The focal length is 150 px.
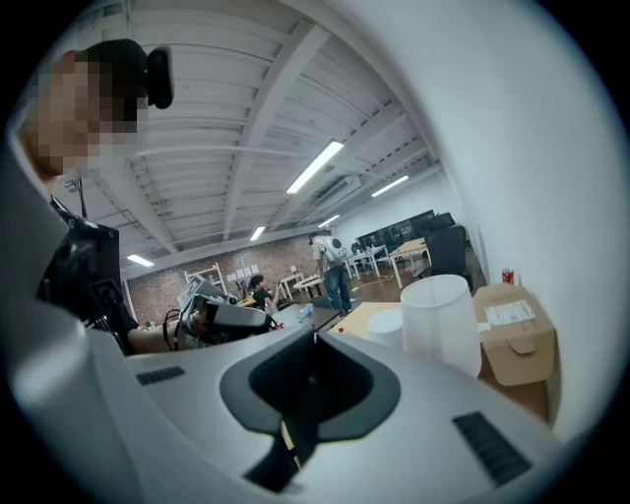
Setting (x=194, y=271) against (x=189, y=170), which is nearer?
(x=189, y=170)

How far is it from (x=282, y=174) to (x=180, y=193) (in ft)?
6.583

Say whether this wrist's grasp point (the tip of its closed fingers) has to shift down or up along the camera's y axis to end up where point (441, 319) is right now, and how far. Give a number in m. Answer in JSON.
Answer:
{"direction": "down", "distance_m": 0.041}

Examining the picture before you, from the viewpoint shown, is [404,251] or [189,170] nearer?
[189,170]

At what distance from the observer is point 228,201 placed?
270.9 cm

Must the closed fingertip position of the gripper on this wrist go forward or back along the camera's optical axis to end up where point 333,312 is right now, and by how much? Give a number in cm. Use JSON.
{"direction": "forward", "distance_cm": 109.3}

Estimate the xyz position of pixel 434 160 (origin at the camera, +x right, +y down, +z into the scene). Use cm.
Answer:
(335.4, -250.1, 308.6)

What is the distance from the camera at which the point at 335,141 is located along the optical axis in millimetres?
1484

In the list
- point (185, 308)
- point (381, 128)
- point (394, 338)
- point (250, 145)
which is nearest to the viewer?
point (185, 308)

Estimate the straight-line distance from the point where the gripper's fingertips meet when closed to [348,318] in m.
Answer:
0.990

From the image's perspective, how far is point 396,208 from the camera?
434.9 cm

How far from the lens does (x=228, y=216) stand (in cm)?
314.0

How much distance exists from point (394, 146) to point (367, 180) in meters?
1.204

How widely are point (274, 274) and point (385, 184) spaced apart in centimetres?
450.4

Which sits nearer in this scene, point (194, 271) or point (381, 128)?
point (381, 128)

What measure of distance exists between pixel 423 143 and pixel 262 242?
5224mm

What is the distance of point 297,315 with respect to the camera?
4.475 feet

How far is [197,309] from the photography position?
7.31 inches

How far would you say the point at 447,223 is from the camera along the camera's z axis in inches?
54.07

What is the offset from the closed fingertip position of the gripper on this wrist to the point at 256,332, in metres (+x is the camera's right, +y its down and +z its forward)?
(-0.065, 0.049, 0.057)

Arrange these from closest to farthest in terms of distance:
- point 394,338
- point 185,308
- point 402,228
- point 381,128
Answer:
1. point 185,308
2. point 394,338
3. point 381,128
4. point 402,228

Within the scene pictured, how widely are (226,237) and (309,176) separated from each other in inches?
128.52

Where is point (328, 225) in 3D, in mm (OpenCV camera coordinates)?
(508, -894, 5322)

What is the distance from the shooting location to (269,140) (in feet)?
6.047

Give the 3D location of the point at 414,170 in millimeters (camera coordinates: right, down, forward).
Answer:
(3086, -2448, 3719)

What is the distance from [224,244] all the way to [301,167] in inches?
123.89

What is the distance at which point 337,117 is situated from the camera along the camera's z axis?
1746mm
